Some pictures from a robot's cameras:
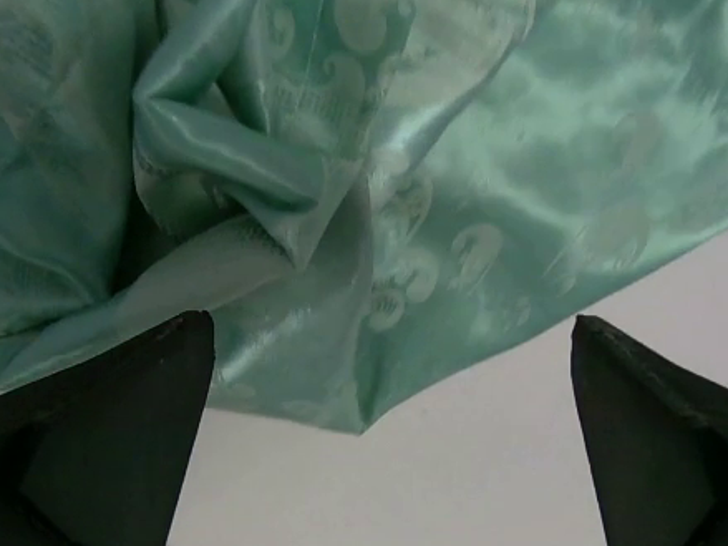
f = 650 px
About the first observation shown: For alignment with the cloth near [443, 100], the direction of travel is right.
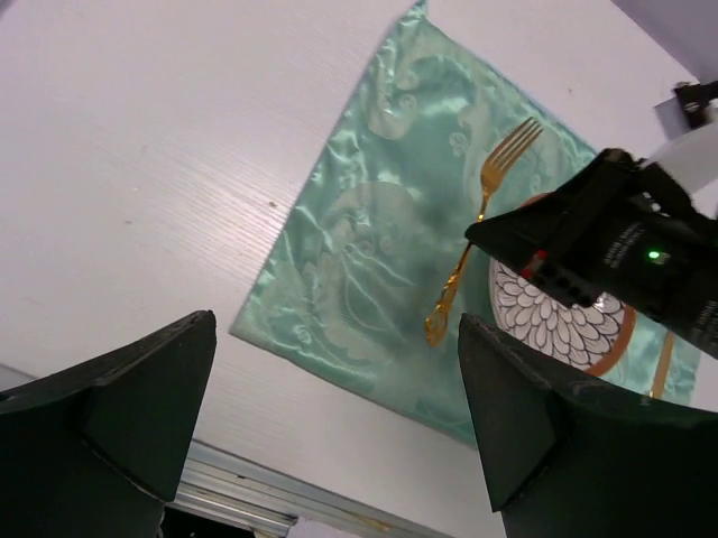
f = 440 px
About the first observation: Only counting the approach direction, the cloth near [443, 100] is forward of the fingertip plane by 108 mm.
